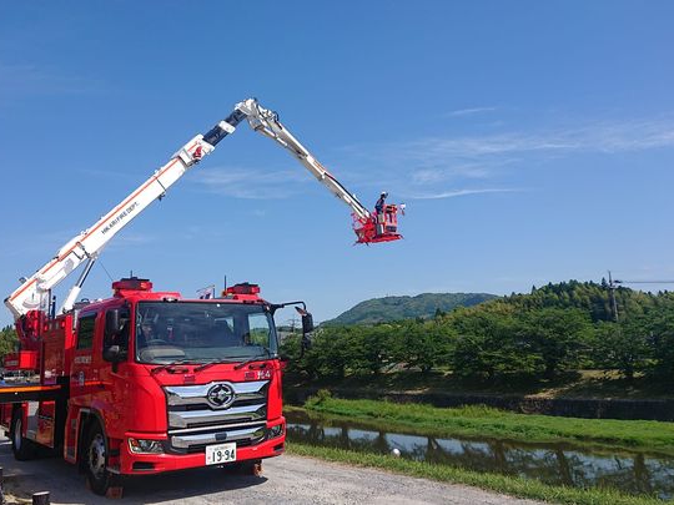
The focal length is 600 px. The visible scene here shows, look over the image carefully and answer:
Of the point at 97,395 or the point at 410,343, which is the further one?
the point at 410,343

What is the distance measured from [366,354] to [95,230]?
34666mm

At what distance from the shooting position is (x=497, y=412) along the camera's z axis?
32.2m

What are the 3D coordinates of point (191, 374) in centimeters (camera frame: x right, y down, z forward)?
(-189, 159, 760)

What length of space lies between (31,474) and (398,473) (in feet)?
20.0

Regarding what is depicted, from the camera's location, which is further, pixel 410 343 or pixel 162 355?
pixel 410 343

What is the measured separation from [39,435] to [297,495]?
17.0 ft

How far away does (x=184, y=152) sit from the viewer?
1613 cm

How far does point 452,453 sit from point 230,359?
1495 centimetres

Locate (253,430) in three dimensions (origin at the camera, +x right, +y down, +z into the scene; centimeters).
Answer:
(-116, 248, 819)

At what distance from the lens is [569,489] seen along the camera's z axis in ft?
28.8

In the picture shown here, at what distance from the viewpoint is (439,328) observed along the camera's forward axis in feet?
151

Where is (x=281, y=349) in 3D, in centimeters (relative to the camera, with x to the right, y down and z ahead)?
(-86, 149, 906)

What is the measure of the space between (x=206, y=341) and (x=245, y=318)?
2.55 ft

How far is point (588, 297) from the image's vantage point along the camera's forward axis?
2933 inches

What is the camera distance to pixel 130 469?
7308mm

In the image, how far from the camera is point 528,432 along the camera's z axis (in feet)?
84.6

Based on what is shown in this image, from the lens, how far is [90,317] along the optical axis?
9118 mm

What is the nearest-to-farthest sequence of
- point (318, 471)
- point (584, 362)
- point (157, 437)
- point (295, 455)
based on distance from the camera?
point (157, 437) < point (318, 471) < point (295, 455) < point (584, 362)

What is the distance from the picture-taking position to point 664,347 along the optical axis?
3177 centimetres

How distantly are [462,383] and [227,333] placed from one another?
34702 millimetres

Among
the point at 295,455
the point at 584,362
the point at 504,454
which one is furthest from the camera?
the point at 584,362

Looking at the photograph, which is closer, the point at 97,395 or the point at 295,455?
the point at 97,395
